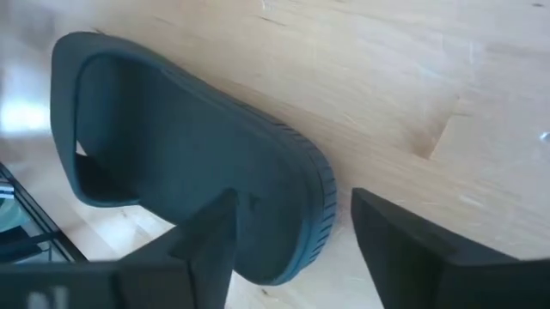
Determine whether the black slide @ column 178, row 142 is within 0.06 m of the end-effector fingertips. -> no
